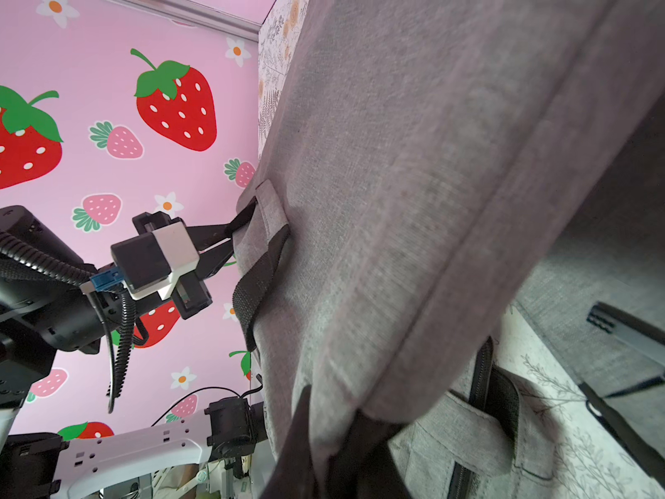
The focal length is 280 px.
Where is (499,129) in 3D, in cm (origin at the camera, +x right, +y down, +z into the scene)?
(3.0, -2.0, 5.0)

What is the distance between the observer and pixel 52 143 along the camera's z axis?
0.573 metres

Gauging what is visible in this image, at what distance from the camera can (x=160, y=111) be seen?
0.650m

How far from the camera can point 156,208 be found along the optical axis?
681 mm

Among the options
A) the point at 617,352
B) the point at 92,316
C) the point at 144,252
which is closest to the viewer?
the point at 617,352

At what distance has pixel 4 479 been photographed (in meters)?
0.318

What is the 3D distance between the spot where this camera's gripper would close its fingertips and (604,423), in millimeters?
133

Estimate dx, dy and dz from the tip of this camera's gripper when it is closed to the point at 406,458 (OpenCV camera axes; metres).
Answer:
(0.057, 0.102, 0.123)

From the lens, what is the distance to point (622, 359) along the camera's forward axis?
112 mm

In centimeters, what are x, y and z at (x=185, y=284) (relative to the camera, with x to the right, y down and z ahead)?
(-13.4, 3.0, 25.8)

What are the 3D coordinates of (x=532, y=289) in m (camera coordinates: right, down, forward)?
(0.102, 0.019, 0.142)

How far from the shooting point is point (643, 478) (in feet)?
0.434

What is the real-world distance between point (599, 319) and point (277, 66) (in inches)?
24.09

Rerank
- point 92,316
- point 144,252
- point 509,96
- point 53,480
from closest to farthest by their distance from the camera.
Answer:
point 509,96 < point 144,252 < point 92,316 < point 53,480

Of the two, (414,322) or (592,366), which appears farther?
(592,366)

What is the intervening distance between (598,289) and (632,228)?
2.6cm

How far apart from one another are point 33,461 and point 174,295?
30.3cm

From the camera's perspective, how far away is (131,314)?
25.0cm

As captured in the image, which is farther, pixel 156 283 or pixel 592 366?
pixel 156 283

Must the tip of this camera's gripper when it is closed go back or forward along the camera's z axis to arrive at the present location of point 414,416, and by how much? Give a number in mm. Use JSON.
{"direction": "back", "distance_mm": 30}

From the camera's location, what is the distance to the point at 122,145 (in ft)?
2.063

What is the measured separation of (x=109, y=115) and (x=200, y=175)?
208 millimetres

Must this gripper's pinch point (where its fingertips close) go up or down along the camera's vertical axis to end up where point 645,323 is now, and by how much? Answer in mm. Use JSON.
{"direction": "up", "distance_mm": 23}

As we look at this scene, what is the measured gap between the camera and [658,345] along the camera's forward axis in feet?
0.335

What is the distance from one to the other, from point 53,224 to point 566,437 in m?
0.860

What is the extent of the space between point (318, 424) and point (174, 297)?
9.41 inches

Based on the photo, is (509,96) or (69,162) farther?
(69,162)
